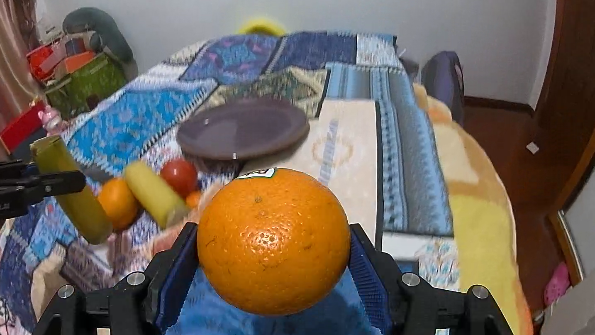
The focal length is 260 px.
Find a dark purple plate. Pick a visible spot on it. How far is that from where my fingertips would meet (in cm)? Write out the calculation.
Where the fingertips would meet: pixel (272, 236), depth ≈ 12.9 cm
Dark purple plate: pixel (245, 128), depth ≈ 38.1 cm
Ahead = object depth - fingertip depth = 38.1 - 12.9 = 25.2 cm
Right of the fingertips ≈ -3.9 cm
Down from the fingertips ≈ -9.1 cm
Total distance = √(ahead² + right² + down²) = √(25.2² + (-3.9)² + (-9.1)²) = 27.1 cm
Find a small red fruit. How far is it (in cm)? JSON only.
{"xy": [180, 173], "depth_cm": 28.2}
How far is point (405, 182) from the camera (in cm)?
26.8
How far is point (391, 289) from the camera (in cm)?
6.6
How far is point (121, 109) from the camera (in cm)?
46.5
